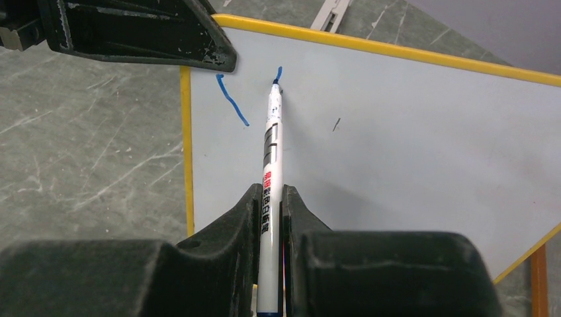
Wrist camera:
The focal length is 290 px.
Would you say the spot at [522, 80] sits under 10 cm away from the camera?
no
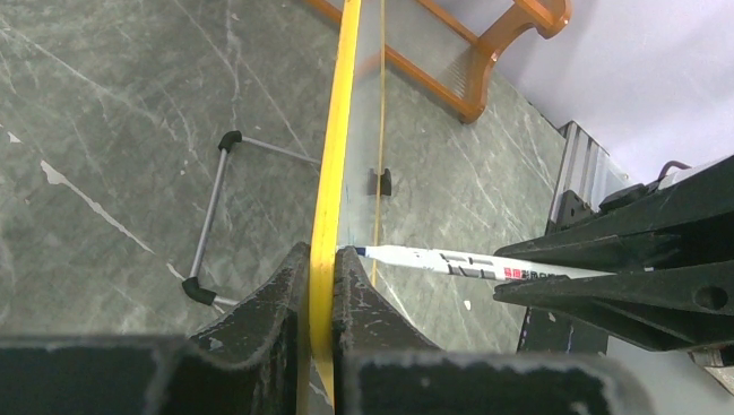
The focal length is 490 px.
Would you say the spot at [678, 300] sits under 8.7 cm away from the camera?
no
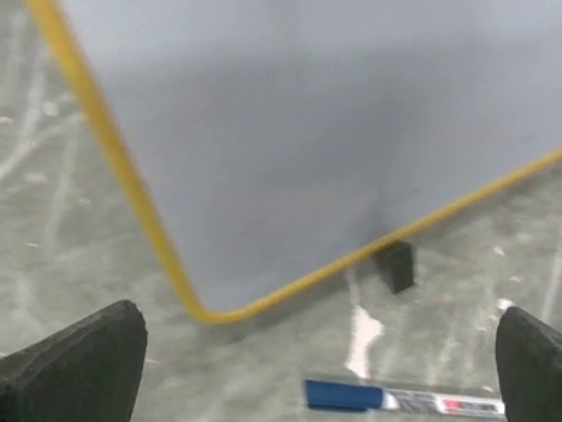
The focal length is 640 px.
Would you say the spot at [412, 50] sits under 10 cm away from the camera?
no
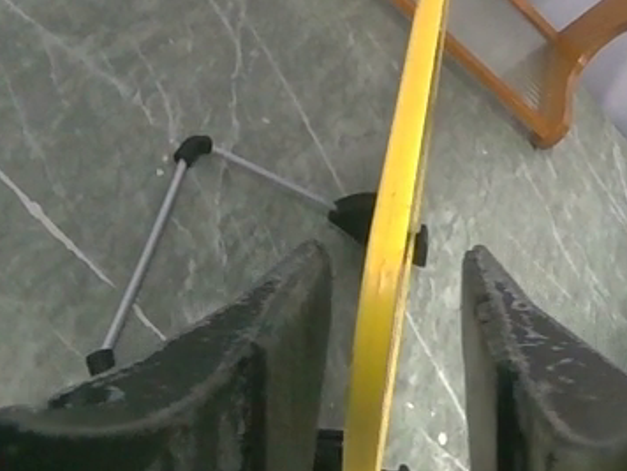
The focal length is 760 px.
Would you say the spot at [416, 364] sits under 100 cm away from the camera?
yes
